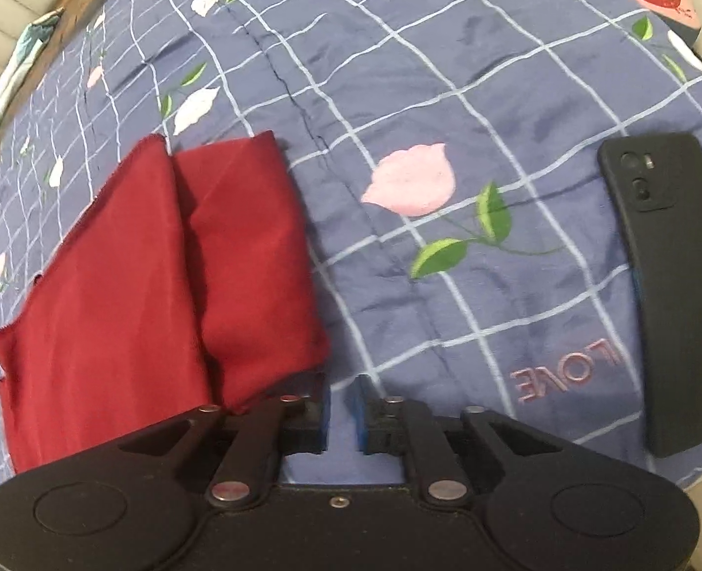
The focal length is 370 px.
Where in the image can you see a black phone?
(677,291)

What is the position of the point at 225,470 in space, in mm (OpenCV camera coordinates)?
(-24, 35, 61)

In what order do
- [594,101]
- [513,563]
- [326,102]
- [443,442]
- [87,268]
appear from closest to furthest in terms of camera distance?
[513,563] < [443,442] < [594,101] < [326,102] < [87,268]

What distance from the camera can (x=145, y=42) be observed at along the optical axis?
34.0cm

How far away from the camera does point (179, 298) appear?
0.668 feet

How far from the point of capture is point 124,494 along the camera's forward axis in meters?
0.047

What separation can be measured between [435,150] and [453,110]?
0.029 m

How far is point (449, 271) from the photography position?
0.619 ft

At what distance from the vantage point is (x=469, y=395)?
174 mm

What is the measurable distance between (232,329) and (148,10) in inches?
20.17

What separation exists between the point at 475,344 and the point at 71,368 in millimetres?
336

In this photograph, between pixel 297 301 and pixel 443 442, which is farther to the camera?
pixel 297 301

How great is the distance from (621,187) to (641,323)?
0.070 meters

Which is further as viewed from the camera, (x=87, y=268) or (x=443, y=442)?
(x=87, y=268)

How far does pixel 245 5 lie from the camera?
285 millimetres

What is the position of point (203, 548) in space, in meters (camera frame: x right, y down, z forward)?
(-0.021, 0.038, 0.040)

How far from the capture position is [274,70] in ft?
0.830

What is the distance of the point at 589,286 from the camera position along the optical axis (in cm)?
16.1
